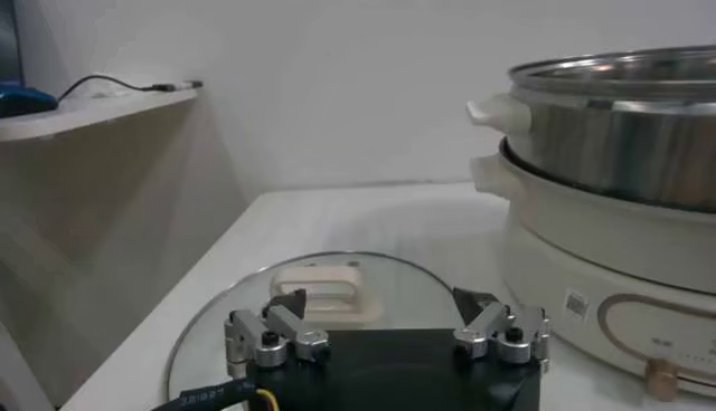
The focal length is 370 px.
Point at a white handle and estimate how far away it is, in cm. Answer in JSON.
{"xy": [500, 113], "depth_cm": 29.4}
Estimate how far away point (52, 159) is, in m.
0.746
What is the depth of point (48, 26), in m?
0.651
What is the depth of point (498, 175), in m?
0.329
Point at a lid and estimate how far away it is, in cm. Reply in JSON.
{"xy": [359, 302], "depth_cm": 33.5}
